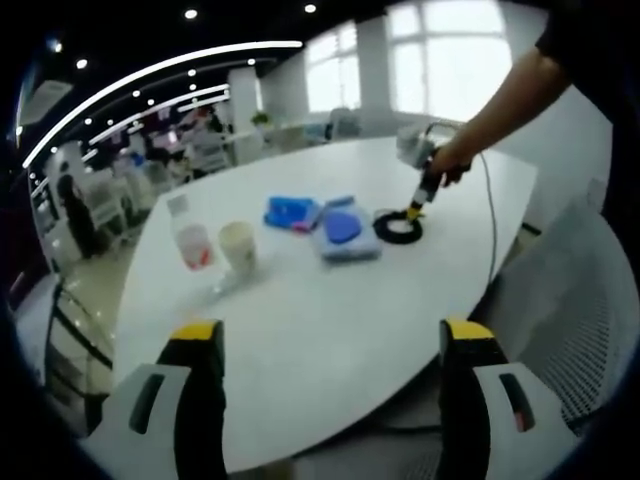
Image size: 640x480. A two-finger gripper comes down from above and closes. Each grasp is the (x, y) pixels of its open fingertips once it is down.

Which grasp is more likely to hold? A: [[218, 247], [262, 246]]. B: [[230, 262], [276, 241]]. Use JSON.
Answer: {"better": "A", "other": "slips"}

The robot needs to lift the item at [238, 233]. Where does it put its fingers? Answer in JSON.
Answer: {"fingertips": [[217, 255], [260, 238]]}

